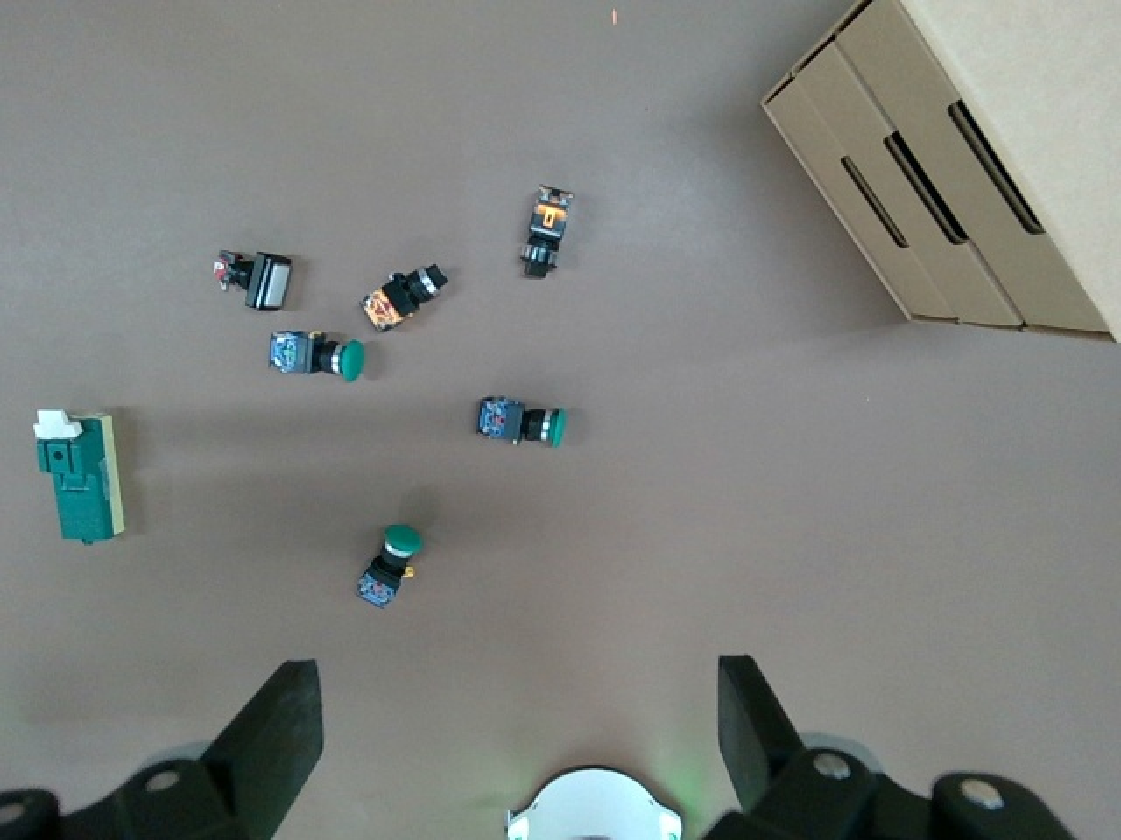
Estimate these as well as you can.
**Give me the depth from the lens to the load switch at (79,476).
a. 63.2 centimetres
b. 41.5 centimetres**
a

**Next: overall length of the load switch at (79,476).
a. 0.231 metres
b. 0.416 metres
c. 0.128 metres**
c

